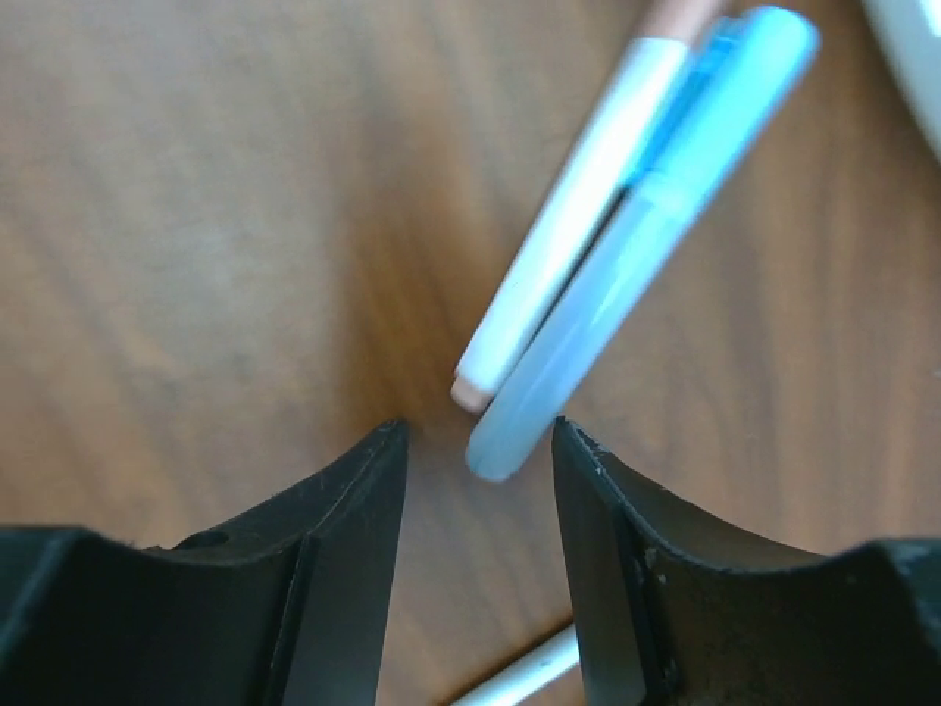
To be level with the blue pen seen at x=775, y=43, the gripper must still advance 0.044 meters.
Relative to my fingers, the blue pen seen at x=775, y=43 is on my right.
